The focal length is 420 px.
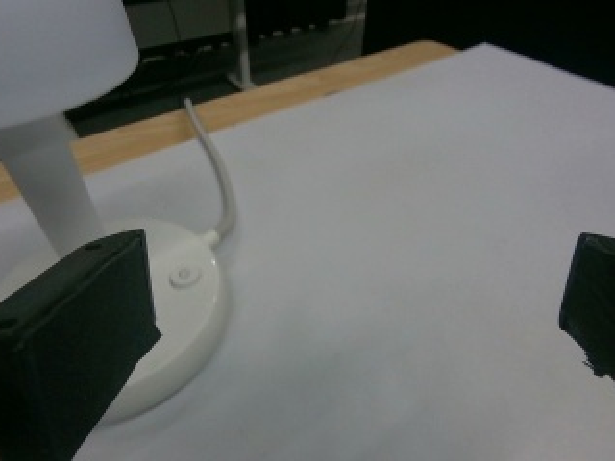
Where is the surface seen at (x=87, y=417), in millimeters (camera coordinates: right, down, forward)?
(-36, 31, 69)

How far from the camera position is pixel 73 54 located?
0.408ft

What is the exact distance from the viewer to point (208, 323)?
20.6 cm

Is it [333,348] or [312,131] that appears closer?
[333,348]

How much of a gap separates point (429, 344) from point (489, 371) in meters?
0.033

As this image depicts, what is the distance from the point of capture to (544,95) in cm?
45.7

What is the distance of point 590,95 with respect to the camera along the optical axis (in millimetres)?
457

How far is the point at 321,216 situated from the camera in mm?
305

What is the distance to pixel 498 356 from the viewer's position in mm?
223

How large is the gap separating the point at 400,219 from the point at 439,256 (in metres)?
0.041

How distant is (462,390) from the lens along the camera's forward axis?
0.686ft

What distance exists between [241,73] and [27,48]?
5.690 feet

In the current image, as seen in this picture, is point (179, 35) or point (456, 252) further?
point (179, 35)

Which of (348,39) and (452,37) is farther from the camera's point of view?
(348,39)

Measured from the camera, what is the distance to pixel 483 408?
7.96 inches

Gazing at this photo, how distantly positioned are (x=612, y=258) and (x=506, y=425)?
0.157 metres

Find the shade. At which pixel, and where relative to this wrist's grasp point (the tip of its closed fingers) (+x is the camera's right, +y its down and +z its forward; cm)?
(16, 58), offset (-9.2, -5.5, 0.2)

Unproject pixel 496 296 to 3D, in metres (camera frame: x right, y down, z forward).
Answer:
(0.116, 0.041, 0.253)
